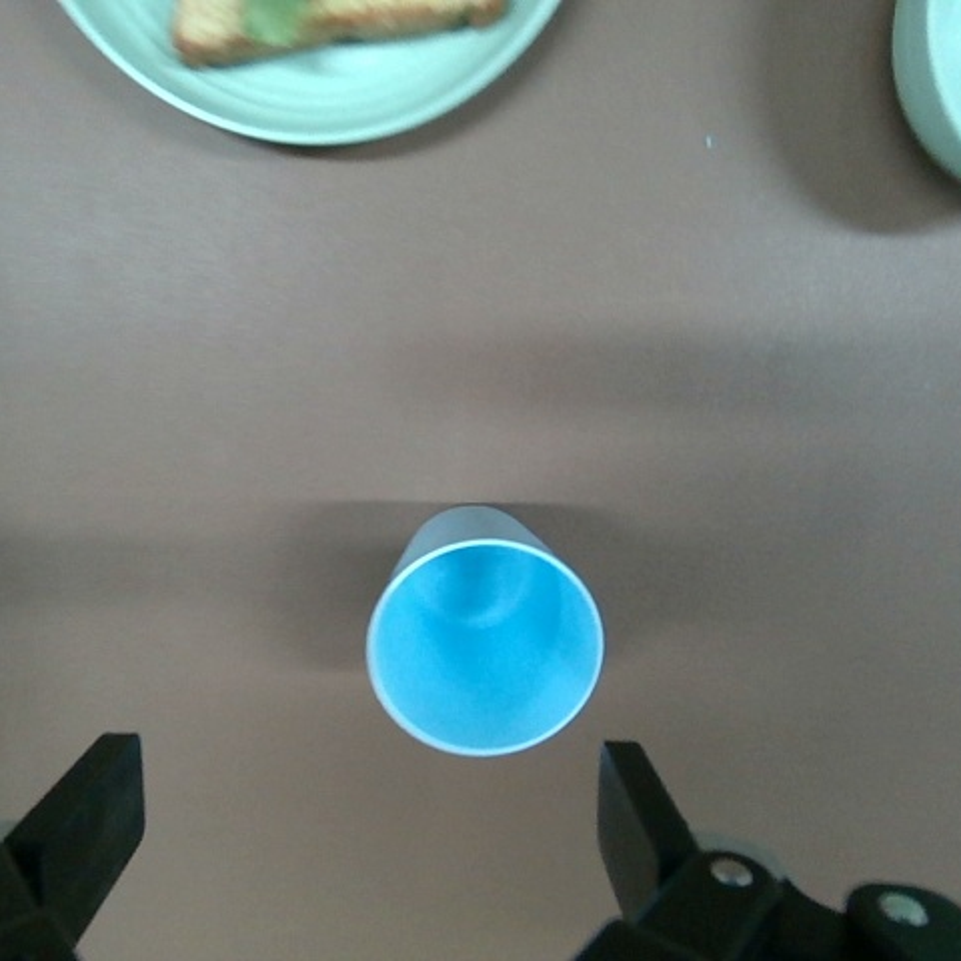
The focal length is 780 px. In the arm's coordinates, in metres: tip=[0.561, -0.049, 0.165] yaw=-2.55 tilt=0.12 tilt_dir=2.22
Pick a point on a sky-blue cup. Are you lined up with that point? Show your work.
Sky-blue cup: at (483, 649)
Where the gripper would land: (393, 553)
Error right in the picture ≈ 0.036 m
Error up in the picture ≈ -0.039 m
Picture right, in the arm's axes = (cos(yaw), sin(yaw)) = (cos(-2.55), sin(-2.55)) = (-0.830, -0.558)
Picture up, in the arm's axes = (-sin(yaw), cos(yaw)) = (0.558, -0.830)
Move = error right * picture right + error up * picture up = 0.036 * (-0.830, -0.558) + (-0.039) * (0.558, -0.830) = (-0.052, 0.012) m
Target = tip + move = (0.561, -0.049) + (-0.052, 0.012) = (0.509, -0.037) m
Length of the move = sqrt((-0.052)^2 + 0.012^2) = 0.053 m
Lined up (within 0.02 m)? 0.053 >= 0.02, so no
